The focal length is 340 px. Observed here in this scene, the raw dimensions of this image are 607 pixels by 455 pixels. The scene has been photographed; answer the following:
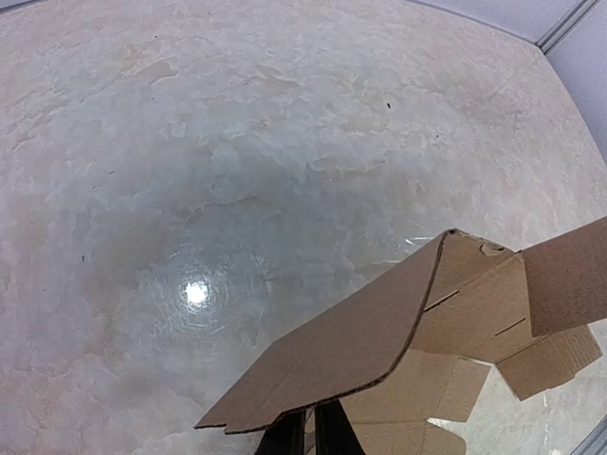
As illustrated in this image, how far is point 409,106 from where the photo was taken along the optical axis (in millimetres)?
348

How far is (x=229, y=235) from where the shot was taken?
0.248 meters

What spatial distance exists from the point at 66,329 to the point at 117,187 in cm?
11.7

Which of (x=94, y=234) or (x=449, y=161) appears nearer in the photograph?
(x=94, y=234)

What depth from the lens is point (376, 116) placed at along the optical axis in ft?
1.075

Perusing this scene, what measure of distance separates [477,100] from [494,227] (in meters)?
0.192

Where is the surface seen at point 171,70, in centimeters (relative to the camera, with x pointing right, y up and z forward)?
(-13.1, 15.5, 28.8)

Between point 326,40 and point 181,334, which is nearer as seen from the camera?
point 181,334

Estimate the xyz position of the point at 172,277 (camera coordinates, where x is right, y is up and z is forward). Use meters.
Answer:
(-0.095, -0.036, 0.227)

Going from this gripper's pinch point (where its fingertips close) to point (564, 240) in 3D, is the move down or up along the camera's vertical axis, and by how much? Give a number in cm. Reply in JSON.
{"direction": "up", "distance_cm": 4.5}

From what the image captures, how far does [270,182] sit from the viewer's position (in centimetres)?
27.2

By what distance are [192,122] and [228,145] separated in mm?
41

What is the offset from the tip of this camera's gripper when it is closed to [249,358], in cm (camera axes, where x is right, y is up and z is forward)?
(-4.0, -4.1, 12.7)

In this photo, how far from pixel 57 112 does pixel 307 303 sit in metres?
0.289

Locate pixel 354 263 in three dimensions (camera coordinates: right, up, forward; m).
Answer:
(0.040, -0.029, 0.266)

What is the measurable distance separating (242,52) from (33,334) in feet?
1.067

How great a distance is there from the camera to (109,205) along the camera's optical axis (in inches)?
9.11

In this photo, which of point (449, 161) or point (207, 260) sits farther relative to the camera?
point (449, 161)

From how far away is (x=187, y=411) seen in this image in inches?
7.76

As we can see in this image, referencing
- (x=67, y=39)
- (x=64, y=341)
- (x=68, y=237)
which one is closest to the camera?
(x=64, y=341)

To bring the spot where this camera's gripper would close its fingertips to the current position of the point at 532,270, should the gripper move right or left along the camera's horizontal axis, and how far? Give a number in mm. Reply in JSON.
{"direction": "right", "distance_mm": 101}

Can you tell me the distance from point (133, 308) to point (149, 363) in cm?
4.1

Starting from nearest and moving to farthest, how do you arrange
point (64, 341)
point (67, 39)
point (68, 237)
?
point (64, 341) → point (68, 237) → point (67, 39)

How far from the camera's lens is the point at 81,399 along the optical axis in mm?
178

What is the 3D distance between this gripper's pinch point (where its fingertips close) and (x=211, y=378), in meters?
0.143

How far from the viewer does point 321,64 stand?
337 millimetres

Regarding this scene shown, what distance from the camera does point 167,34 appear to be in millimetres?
303
